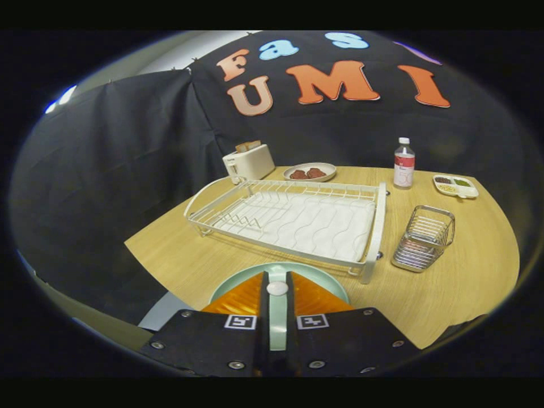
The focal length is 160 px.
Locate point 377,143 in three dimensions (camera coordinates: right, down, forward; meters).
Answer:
(0.454, -0.263, 0.551)

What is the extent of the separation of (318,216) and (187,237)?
399mm

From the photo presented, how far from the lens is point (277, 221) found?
42.2 centimetres

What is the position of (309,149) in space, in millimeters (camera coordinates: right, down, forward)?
(182, -267, 737)

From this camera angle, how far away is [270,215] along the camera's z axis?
45.3cm

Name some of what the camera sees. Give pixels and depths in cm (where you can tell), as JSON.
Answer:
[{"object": "wooden table", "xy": [459, 283]}, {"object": "wire basket", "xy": [424, 237]}, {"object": "white rack", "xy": [289, 218], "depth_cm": 42.0}, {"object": "pale green plate", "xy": [326, 279], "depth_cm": 21.9}]

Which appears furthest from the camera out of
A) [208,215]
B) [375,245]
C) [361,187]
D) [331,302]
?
[208,215]

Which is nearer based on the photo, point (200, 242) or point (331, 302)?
point (331, 302)

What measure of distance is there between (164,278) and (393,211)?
61.3cm

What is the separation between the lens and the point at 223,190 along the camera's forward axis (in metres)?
0.726

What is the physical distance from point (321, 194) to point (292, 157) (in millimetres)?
387

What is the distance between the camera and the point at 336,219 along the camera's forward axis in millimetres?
368

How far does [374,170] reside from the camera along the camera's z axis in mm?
560

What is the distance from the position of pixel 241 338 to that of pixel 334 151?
755mm

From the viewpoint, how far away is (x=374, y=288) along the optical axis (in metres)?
0.198

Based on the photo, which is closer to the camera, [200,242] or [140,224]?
[200,242]

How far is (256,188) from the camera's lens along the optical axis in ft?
2.104

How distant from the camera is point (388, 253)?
0.786 feet
